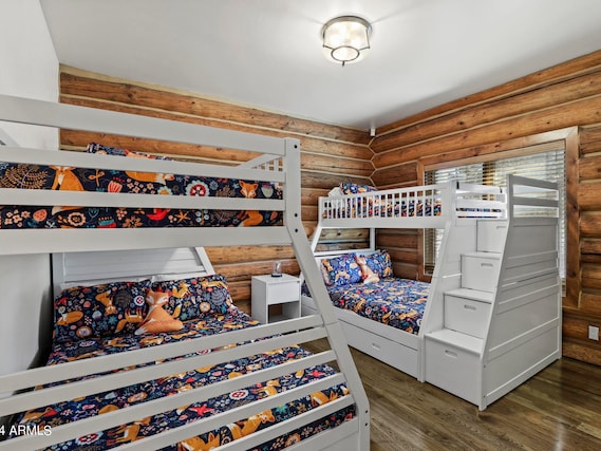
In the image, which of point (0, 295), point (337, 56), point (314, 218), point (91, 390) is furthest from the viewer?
point (314, 218)

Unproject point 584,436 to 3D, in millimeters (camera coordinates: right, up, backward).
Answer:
(1580, -1174, -1764)

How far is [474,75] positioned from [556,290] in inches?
80.1

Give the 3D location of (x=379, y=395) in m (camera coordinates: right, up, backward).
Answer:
(0.55, -1.18, -2.25)

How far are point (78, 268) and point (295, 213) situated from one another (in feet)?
7.10

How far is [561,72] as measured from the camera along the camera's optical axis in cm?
275

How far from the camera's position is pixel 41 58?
2299 millimetres

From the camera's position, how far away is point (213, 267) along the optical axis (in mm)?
3494

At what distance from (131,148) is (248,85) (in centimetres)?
127

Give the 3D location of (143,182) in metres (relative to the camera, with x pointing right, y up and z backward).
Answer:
(-0.54, 0.15, -1.16)

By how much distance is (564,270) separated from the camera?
2827 mm

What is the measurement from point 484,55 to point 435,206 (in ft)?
4.19

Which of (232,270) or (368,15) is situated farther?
(232,270)

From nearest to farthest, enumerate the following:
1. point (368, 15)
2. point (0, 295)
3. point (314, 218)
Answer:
point (0, 295) → point (368, 15) → point (314, 218)

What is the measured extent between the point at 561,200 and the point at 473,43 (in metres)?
1.56

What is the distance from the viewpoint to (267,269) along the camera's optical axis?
3.83 metres

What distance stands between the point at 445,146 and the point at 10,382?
12.9ft

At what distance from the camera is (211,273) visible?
3139 mm

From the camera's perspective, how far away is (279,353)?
1878 mm

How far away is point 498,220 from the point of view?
105 inches

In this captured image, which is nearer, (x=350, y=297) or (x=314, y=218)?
(x=350, y=297)

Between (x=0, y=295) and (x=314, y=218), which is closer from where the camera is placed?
(x=0, y=295)

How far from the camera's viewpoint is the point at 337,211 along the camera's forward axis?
3.79 meters
